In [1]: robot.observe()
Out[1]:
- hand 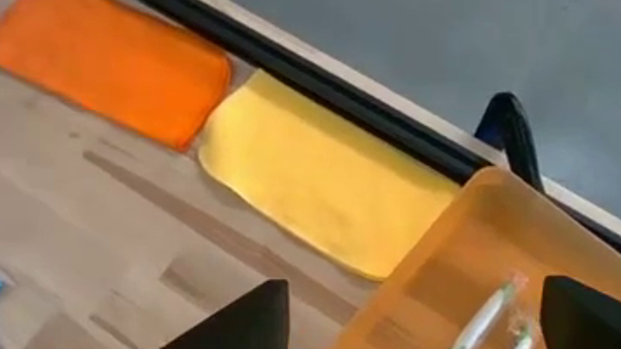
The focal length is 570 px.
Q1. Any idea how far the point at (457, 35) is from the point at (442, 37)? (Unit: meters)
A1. 0.04m

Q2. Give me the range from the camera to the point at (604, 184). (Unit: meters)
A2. 1.28m

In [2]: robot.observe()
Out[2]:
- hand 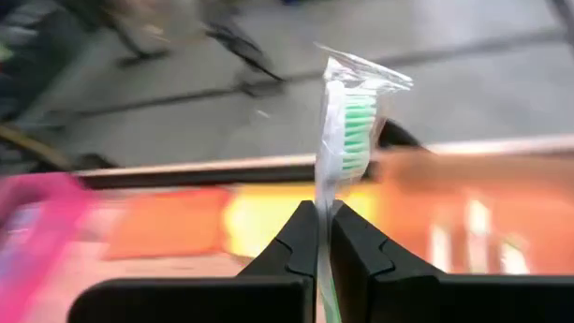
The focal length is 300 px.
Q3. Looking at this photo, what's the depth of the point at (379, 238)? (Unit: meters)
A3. 0.07m

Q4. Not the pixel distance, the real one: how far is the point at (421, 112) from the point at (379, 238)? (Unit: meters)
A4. 1.47m

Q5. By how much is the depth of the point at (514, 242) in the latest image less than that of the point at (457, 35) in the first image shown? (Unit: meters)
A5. 1.24m

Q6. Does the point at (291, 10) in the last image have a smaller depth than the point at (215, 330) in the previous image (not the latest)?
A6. no

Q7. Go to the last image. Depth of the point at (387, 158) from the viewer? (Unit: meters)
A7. 0.29m

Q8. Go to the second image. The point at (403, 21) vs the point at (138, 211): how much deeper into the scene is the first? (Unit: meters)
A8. 1.41m

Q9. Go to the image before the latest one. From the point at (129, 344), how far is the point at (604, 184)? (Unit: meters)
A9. 1.22m

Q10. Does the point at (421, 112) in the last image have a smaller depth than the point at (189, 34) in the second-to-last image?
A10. no

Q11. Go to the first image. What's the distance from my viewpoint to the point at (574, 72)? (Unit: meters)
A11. 1.42m

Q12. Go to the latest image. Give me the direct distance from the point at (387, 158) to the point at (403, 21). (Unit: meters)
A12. 1.93m

